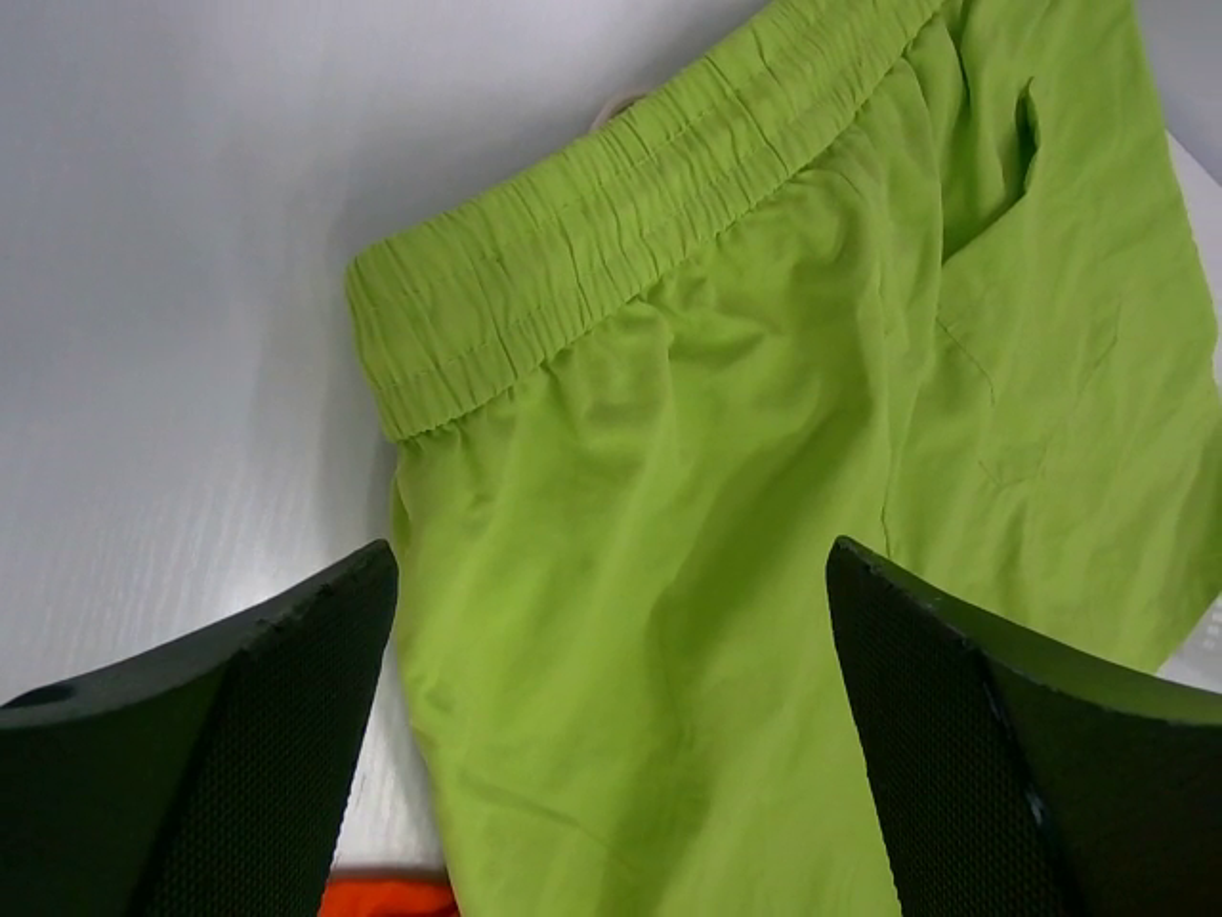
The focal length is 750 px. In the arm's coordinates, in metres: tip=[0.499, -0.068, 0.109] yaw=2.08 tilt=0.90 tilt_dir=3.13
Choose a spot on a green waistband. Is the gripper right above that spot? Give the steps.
Green waistband: pixel (468, 297)
Where the gripper would land: (499, 495)
Offset right in the image ~ -0.007 m
Offset up in the image ~ 0.051 m
Image right, in the arm's axes = (cos(yaw), sin(yaw)) = (cos(2.08), sin(2.08)) = (-0.487, 0.873)
Image up, in the arm's axes = (-sin(yaw), cos(yaw)) = (-0.873, -0.487)
Move = offset right * image right + offset up * image up = -0.007 * (-0.487, 0.873) + 0.051 * (-0.873, -0.487) = (-0.041, -0.031) m
New position = tip + move = (0.499, -0.068) + (-0.041, -0.031) = (0.458, -0.099) m
Length of the move = sqrt((-0.041)**2 + (-0.031)**2) = 0.051 m
Lined up (within 0.02 m)? 0.051 >= 0.02, so no
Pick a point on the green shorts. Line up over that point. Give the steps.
Green shorts: pixel (867, 285)
Where the gripper would land: (499, 495)
Offset right in the image ~ 0.121 m
Offset up in the image ~ 0.057 m
Image right, in the arm's axes = (cos(yaw), sin(yaw)) = (cos(2.08), sin(2.08)) = (-0.487, 0.873)
Image up, in the arm's axes = (-sin(yaw), cos(yaw)) = (-0.873, -0.487)
Move = offset right * image right + offset up * image up = 0.121 * (-0.487, 0.873) + 0.057 * (-0.873, -0.487) = (-0.109, 0.078) m
New position = tip + move = (0.499, -0.068) + (-0.109, 0.078) = (0.390, 0.010) m
Length of the move = sqrt((-0.109)**2 + 0.078**2) = 0.134 m
Lined up before the move (within 0.02 m)? 0.134 >= 0.02, so no
